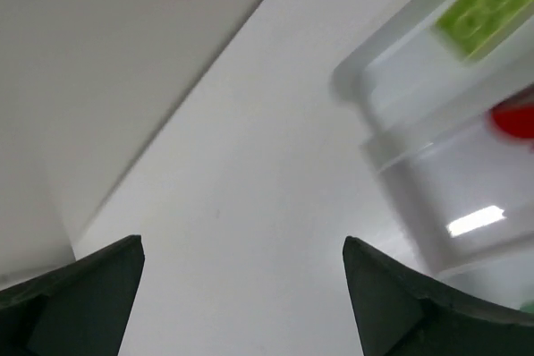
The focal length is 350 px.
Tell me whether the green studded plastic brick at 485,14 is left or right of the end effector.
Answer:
Horizontally, the green studded plastic brick at 485,14 is offset from the gripper to the right.
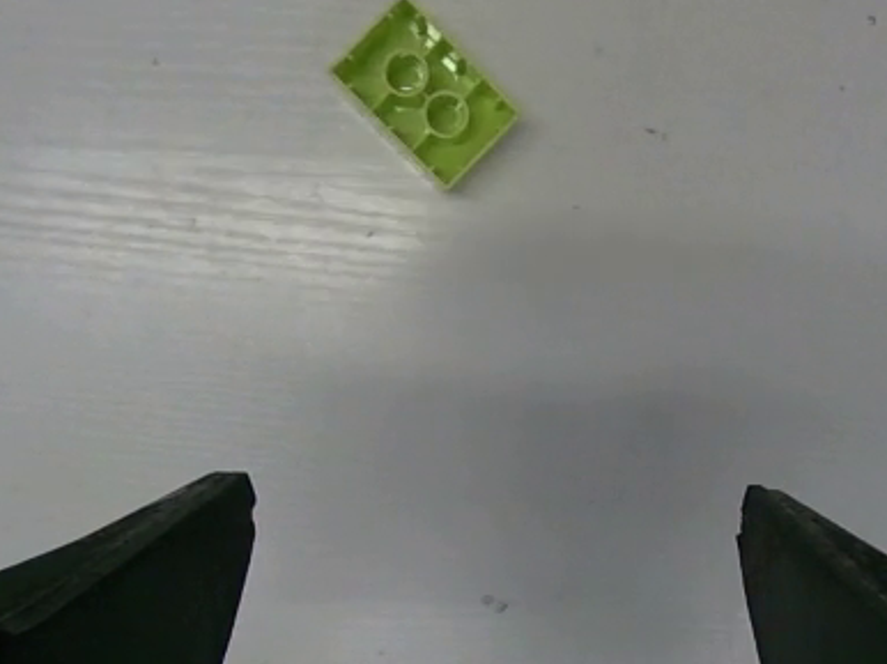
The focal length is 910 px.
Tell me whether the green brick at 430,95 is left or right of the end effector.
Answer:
Horizontally, the green brick at 430,95 is offset from the gripper to the left.
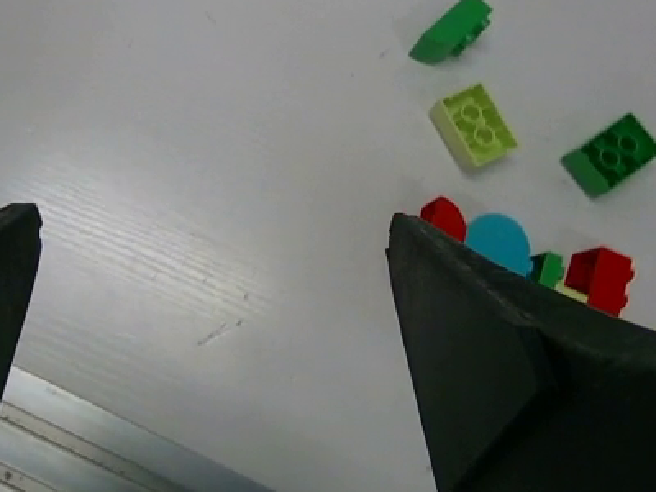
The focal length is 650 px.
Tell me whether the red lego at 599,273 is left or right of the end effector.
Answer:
Horizontally, the red lego at 599,273 is offset from the gripper to the right.
